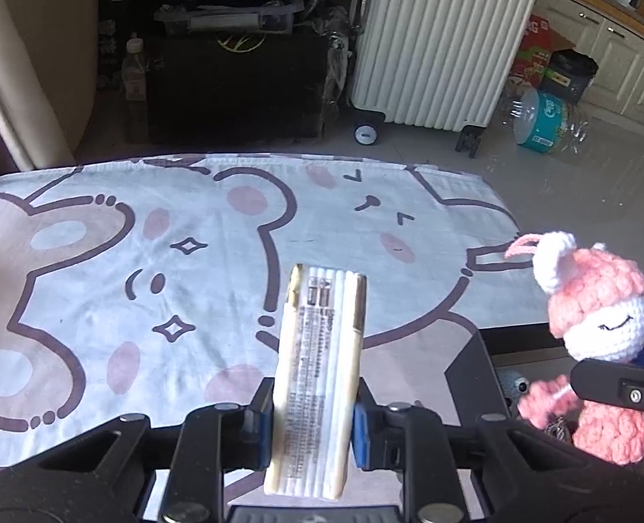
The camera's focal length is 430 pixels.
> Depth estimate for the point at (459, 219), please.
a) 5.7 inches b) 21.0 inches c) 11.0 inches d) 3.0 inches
b)
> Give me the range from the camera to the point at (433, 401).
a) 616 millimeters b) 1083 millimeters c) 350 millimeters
c)
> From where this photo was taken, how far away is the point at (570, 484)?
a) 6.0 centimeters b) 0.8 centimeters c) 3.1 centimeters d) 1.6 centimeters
a)
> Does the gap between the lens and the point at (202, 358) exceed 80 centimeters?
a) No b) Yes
a)
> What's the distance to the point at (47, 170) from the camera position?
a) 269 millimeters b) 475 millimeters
b)
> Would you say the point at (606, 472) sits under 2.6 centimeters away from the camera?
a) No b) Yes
a)
